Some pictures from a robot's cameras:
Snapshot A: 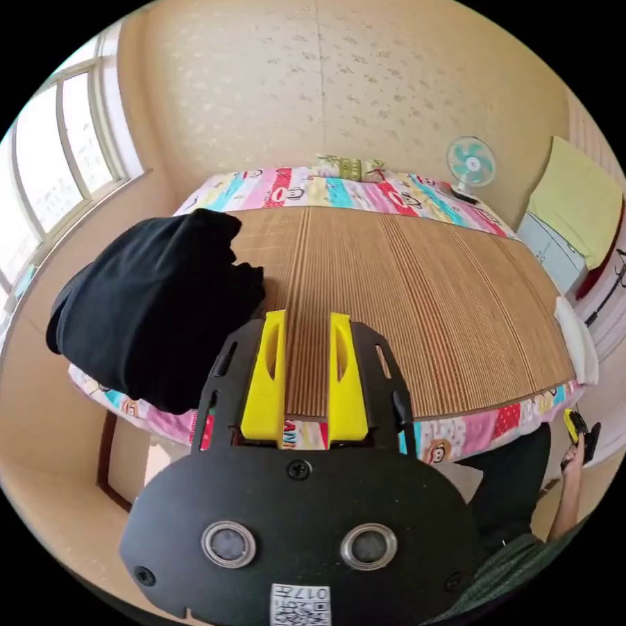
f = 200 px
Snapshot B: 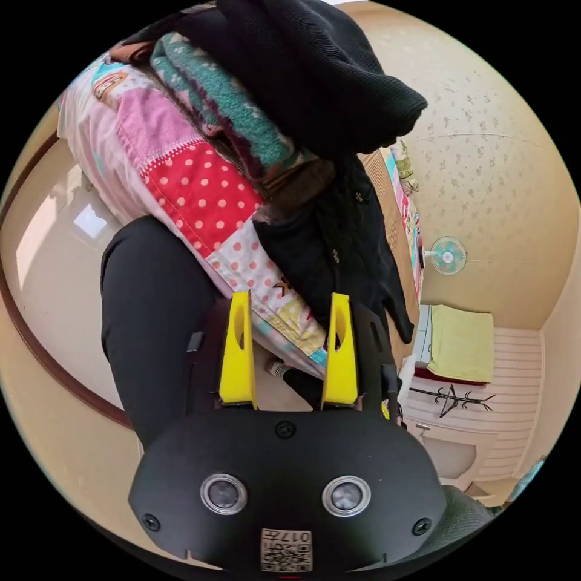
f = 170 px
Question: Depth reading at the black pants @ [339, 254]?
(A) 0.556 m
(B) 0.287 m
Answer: B

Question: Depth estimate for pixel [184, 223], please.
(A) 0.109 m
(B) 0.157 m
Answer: B

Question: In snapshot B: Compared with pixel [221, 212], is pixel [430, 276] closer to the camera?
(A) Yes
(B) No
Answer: B

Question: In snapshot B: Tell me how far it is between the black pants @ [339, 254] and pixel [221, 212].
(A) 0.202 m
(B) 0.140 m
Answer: A

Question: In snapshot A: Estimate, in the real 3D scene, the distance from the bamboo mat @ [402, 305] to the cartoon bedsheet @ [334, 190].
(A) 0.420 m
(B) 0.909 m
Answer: B

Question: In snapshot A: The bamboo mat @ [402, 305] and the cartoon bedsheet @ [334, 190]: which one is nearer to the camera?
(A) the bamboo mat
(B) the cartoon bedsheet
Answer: A

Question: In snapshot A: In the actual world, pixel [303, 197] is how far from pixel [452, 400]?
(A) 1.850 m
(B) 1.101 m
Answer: B

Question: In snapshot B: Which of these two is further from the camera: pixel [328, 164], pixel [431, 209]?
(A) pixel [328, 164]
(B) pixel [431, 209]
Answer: B

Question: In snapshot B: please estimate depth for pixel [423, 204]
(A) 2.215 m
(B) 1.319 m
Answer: B

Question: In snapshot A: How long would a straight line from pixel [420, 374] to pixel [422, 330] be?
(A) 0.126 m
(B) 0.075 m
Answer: A

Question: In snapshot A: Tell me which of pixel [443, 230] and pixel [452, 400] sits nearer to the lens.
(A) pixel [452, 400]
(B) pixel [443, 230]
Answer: A

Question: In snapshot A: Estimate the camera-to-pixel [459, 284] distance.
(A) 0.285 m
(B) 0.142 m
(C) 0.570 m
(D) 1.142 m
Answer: C

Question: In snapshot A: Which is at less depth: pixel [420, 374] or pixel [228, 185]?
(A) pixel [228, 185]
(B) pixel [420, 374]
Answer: B

